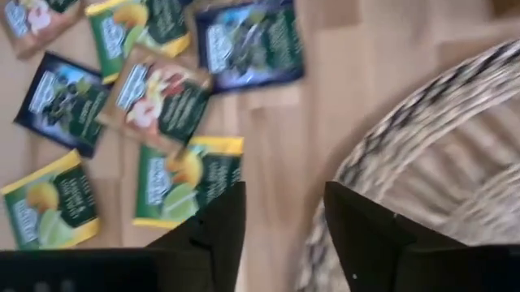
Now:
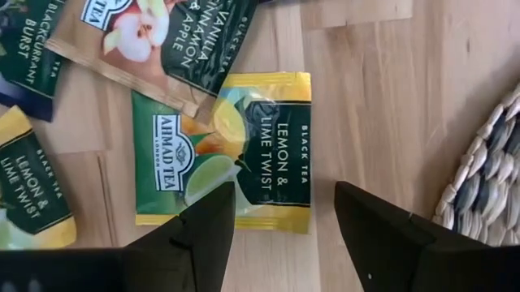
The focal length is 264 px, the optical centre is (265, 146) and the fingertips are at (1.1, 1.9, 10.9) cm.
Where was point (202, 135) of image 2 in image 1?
[177, 171]
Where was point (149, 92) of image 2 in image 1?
[149, 144]
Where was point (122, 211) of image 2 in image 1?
[126, 215]
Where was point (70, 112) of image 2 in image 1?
[103, 154]
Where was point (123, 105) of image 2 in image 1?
[134, 151]
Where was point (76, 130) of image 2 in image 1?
[105, 164]
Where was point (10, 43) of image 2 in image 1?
[76, 114]
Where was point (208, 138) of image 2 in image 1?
[180, 173]
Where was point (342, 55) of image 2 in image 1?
[259, 125]
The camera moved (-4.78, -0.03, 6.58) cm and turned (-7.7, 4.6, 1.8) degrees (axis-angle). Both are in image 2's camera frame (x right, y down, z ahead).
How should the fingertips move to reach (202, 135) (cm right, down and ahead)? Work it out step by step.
In image 1: (177, 171)
Lens distortion: small
With the camera's turn undone = (177, 171) rotated by (7.7, -4.6, -1.8) degrees = (153, 139)
Shift in x = 153 - 202 = -49 px
Pixels from centre = 153 - 265 = -112 px
Depth = (focal length * move right - pixels from centre * move ahead) / shift = (264 * (-4.78) - (-112) * 6.58) / (-49) = (-1261.92 - (-736.96)) / (-49) = -524.96 / (-49) = 10.7 cm
Right of the camera = (x - centre x) * depth / focal length = (202 - 265) * 10.7 / 264 = -2.6 cm
Down from the camera = (y - centre y) * depth / focal length = (135 - 146) * 10.7 / 264 = -0.4 cm
Offset = (right, down, depth) - fingertips = (-2.6, -0.4, 10.7) - (1.1, 1.9, 10.9) = (-3.7, -2.3, -0.2) cm
If I closed now, would that point be between the fingertips? no
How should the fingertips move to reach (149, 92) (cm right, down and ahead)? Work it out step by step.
In image 1: (149, 144)
Lens distortion: small
With the camera's turn undone = (149, 144) rotated by (7.7, -4.6, -1.8) degrees = (121, 112)
Shift in x = 121 - 149 = -28 px
Pixels from centre = 121 - 265 = -144 px
Depth = (focal length * move right - pixels from centre * move ahead) / shift = (264 * (-4.78) - (-144) * 6.58) / (-28) = (-1261.92 - (-947.52)) / (-28) = -314.4 / (-28) = 11.2 cm
Right of the camera = (x - centre x) * depth / focal length = (149 - 265) * 11.2 / 264 = -4.9 cm
Down from the camera = (y - centre y) * depth / focal length = (92 - 146) * 11.2 / 264 = -2.3 cm
Offset = (right, down, depth) - fingertips = (-4.9, -2.3, 11.2) - (1.1, 1.9, 10.9) = (-6.0, -4.2, 0.3) cm
If I closed now, would that point be between the fingertips? no
